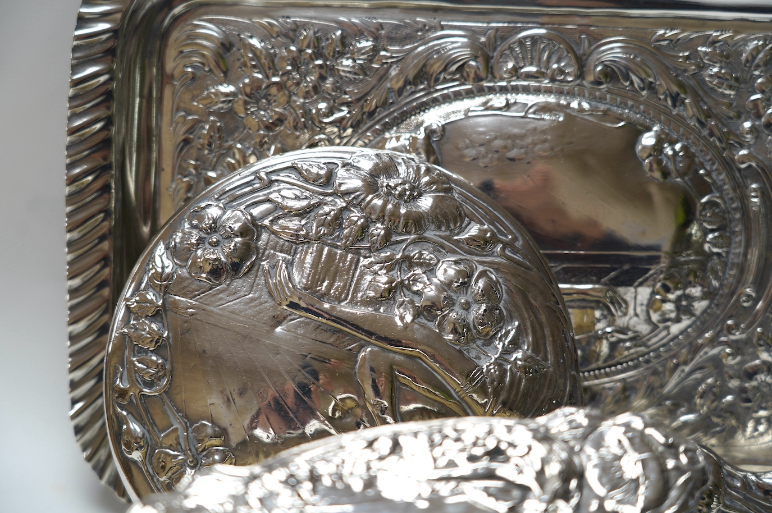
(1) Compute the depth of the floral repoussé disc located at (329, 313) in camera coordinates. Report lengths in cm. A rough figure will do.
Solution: 20 centimeters
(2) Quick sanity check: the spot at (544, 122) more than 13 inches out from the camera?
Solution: no
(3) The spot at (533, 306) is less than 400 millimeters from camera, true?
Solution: yes
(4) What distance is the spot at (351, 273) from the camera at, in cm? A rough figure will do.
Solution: 20 centimeters
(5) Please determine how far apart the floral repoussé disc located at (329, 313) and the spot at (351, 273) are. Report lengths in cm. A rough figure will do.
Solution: 1 centimeter
